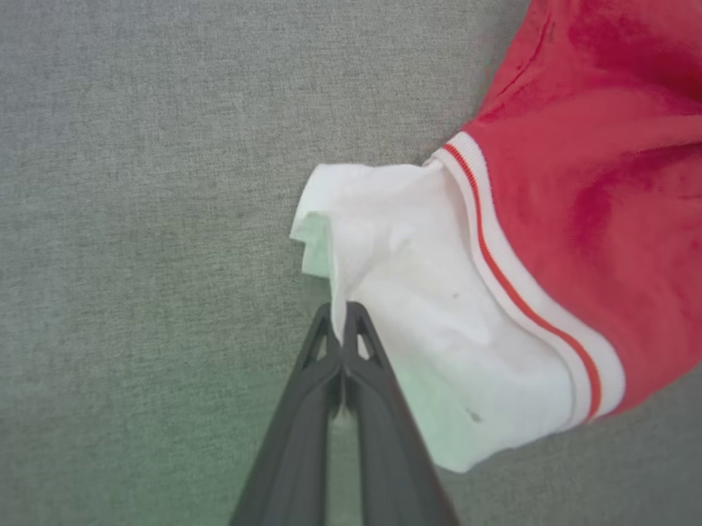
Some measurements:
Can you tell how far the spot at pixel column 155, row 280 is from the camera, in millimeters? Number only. 124
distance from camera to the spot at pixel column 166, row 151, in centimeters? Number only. 13.4
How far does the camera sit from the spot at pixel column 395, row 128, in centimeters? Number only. 14.7
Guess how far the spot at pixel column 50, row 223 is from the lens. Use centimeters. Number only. 12.3
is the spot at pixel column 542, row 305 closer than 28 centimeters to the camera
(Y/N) Y
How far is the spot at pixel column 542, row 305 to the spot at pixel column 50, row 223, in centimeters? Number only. 17.8
